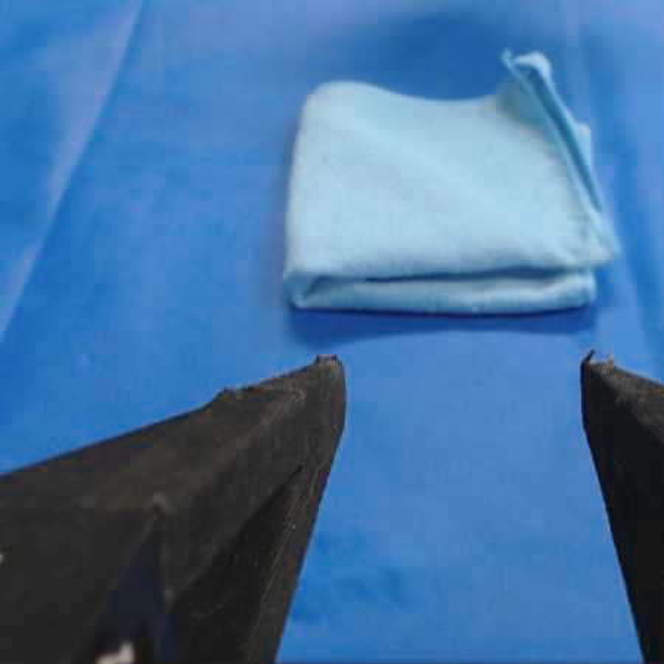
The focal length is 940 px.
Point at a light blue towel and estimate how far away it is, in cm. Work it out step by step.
Pixel: (436, 199)
Opposite edges: (289, 184), (595, 184)
Span in the image = 595 - 289 = 306 px
Physical span ≈ 14.8 cm
Distance from the camera = focal length · physical span / span in the image = 940 · 14.8 / 306 = 45.5 cm
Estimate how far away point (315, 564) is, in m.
0.334
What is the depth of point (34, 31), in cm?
58.7
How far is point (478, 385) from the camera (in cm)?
38.6
